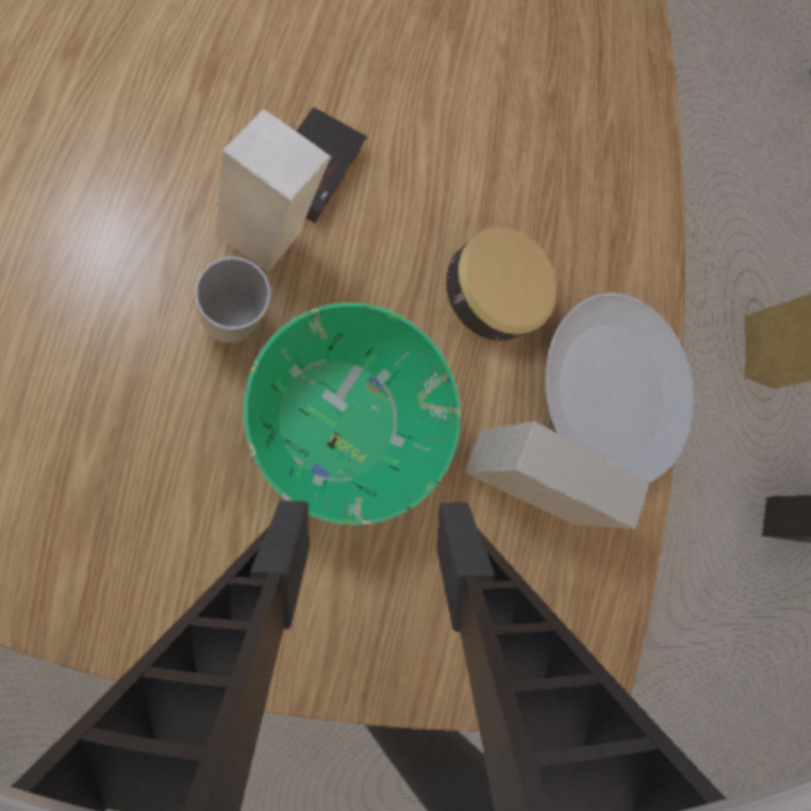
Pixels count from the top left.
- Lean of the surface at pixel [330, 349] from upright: 32 degrees
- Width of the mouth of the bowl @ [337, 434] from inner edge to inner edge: 5.2 in
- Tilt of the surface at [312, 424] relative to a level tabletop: 0 degrees
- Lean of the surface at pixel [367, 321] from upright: 19 degrees
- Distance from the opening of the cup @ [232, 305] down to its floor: 2.1 in
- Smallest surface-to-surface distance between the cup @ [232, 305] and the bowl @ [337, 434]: 0.6 in
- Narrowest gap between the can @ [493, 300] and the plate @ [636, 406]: 0.6 in
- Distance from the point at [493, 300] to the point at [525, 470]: 5.2 in
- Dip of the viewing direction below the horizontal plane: 70 degrees
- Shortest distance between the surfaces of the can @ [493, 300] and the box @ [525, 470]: 2.8 in
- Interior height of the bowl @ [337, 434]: 2.1 in
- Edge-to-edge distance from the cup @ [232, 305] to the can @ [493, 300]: 5.6 in
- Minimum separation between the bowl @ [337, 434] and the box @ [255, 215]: 1.9 in
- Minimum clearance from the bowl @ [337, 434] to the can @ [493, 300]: 2.4 in
